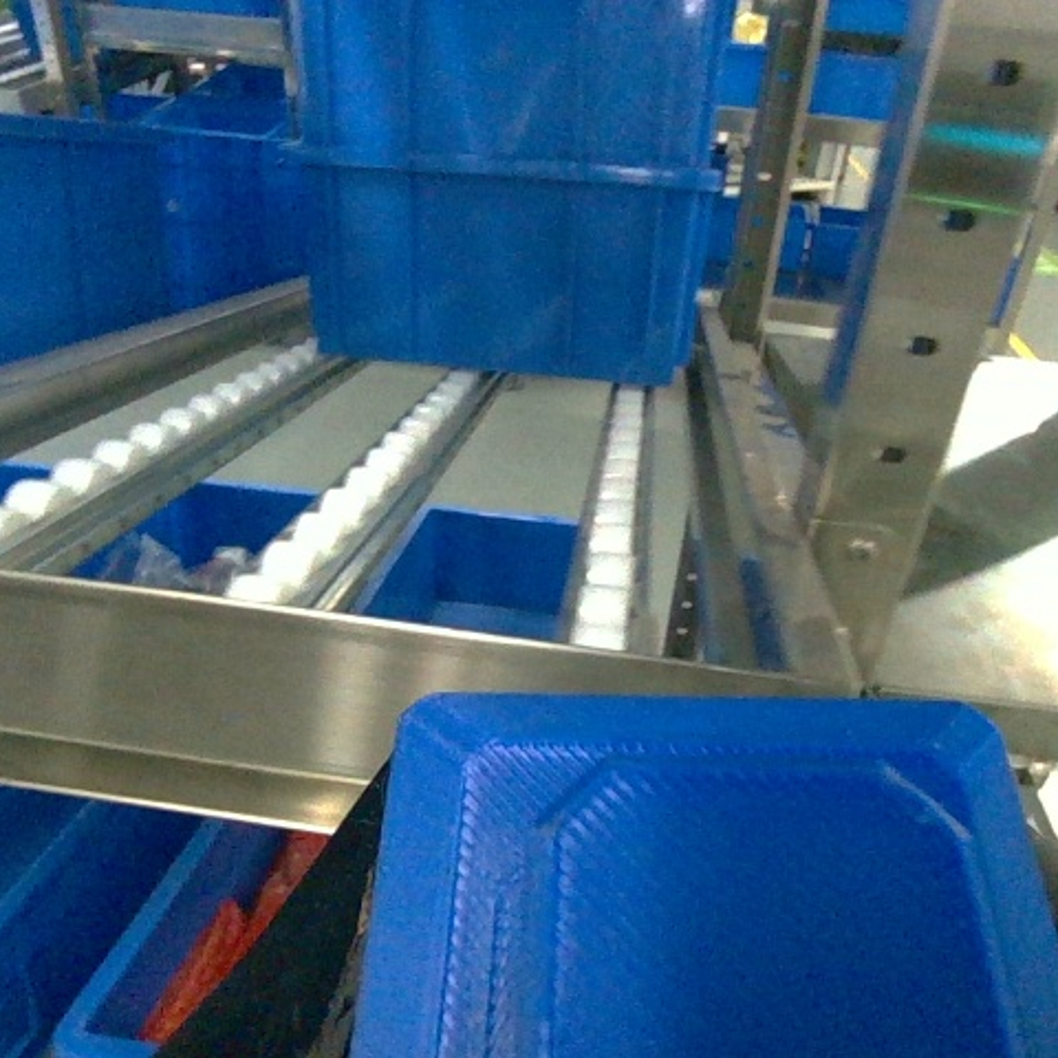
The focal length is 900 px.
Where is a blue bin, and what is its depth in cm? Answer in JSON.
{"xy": [620, 876], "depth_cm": 6.1}
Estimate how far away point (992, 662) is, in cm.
52.4
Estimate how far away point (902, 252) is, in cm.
33.6
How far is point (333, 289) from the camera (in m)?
0.745
